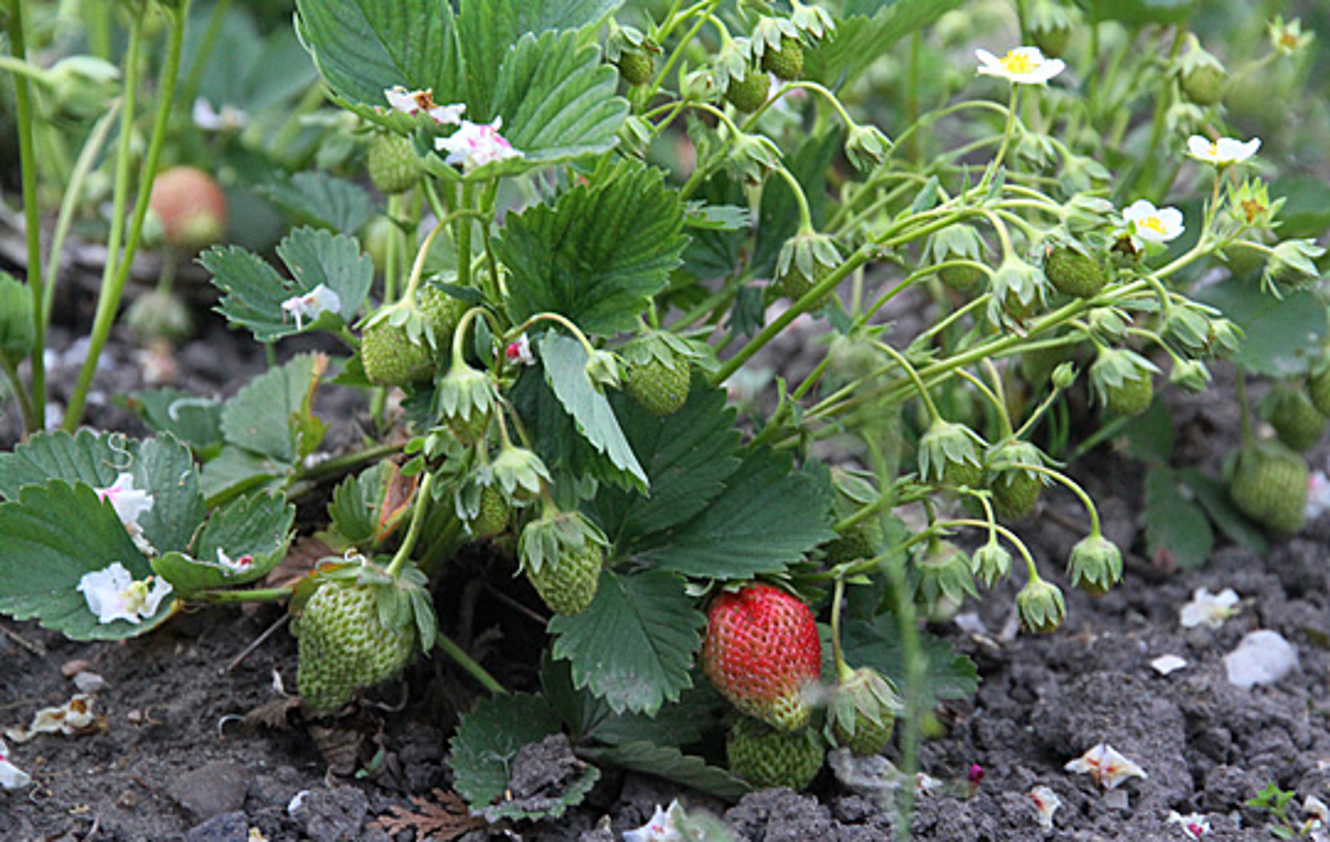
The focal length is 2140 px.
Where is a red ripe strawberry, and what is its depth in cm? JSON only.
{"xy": [762, 653], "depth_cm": 51.7}
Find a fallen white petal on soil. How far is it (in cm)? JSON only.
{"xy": [1107, 766], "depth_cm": 57.0}
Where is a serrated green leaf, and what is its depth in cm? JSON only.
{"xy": [749, 525], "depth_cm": 53.7}
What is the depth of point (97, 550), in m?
0.53
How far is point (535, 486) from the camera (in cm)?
48.3
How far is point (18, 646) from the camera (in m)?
0.59
